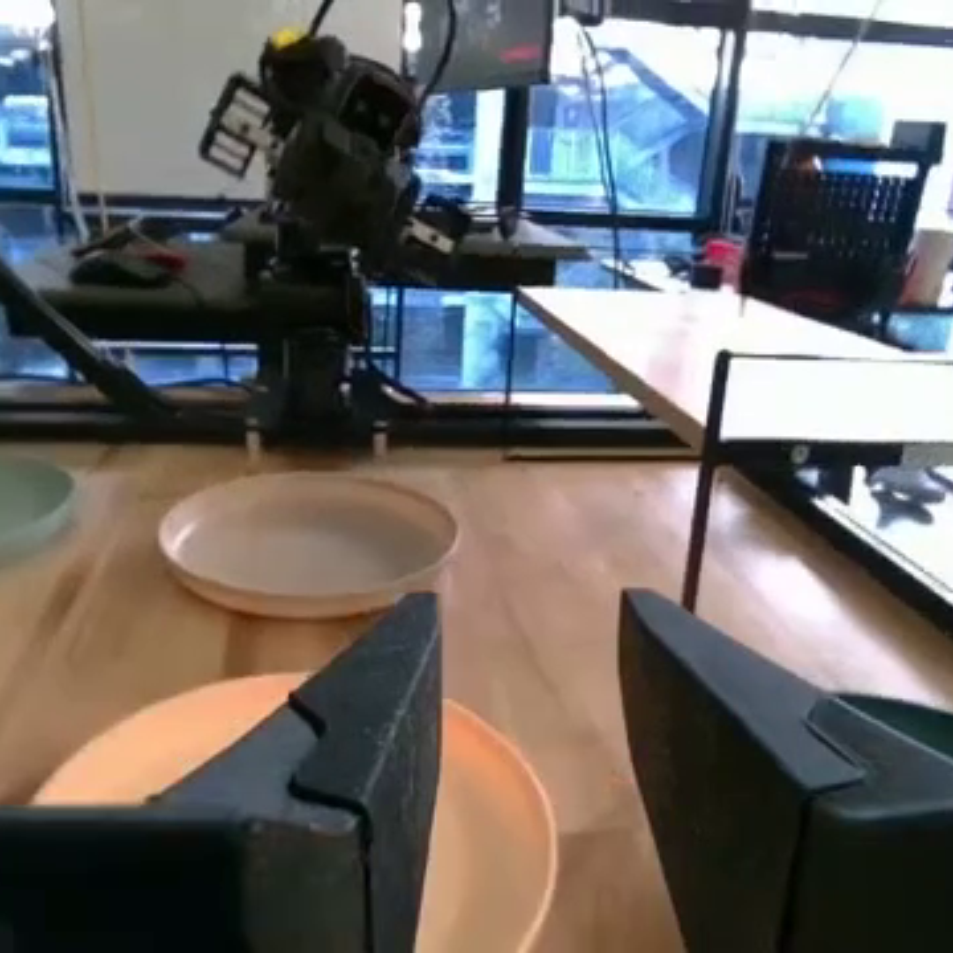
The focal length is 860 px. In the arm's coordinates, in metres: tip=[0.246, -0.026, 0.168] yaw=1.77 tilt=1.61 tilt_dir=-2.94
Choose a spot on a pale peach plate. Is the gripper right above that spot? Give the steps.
Pale peach plate: pixel (493, 829)
Going straight down, the gripper lands: below the image
Offset right in the image ≈ 0.017 m
Offset up in the image ≈ 0.174 m
Image right, in the arm's axes = (cos(yaw), sin(yaw)) = (cos(1.77), sin(1.77)) = (-0.198, 0.980)
Image up, in the arm's axes = (-sin(yaw), cos(yaw)) = (-0.980, -0.198)
Move = offset right · image right + offset up · image up = 0.017 · (-0.198, 0.980) + 0.174 · (-0.980, -0.198) = (-0.174, -0.018) m
New position = tip + move = (0.246, -0.026) + (-0.174, -0.018) = (0.072, -0.044) m
Length of the move = √((-0.174)² + (-0.018)²) = 0.175 m
Lined up (within 0.02 m)? 0.175 ≥ 0.02, so no
